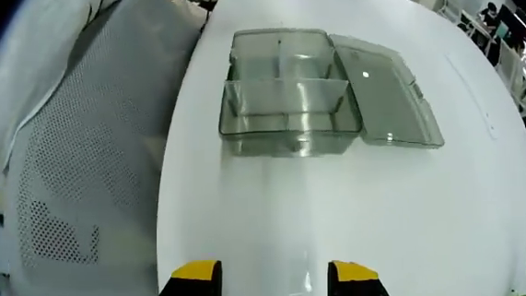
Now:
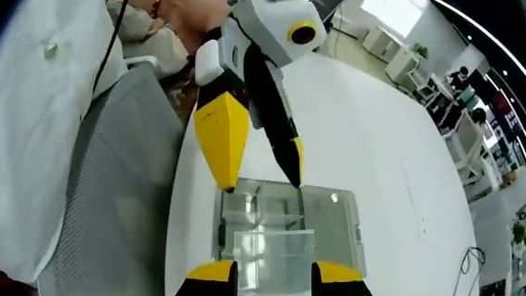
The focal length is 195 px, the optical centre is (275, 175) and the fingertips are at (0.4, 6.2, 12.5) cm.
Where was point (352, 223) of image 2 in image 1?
[406, 81]
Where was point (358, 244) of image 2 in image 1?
[422, 102]
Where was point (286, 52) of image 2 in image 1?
out of view
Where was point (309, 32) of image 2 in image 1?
out of view
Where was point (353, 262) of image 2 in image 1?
[418, 120]
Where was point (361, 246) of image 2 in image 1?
[426, 104]
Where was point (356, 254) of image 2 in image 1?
[422, 113]
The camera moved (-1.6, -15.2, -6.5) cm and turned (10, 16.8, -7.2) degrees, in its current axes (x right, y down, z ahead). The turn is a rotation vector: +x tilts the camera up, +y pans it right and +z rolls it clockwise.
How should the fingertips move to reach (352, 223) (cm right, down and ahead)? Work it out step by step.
In image 1: (406, 81)
Lens distortion: too large to triangulate
Depth ≈ 32.0 cm
Right of the camera ≈ 13.7 cm
Down from the camera ≈ 8.6 cm
Offset = (right, down, depth) − fingertips = (13.7, 8.6, 32.0) − (0.4, 6.2, 12.5) = (13.3, 2.4, 19.5) cm
Would the fingertips close on that exact spot? no
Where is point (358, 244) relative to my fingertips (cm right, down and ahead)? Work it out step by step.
In image 1: (422, 102)
Lens distortion: too large to triangulate
Depth ≈ 30.0 cm
Right of the camera ≈ 14.4 cm
Down from the camera ≈ 12.0 cm
Offset = (right, down, depth) − fingertips = (14.4, 12.0, 30.0) − (0.4, 6.2, 12.5) = (14.0, 5.8, 17.5) cm
Would the fingertips close on that exact spot? no
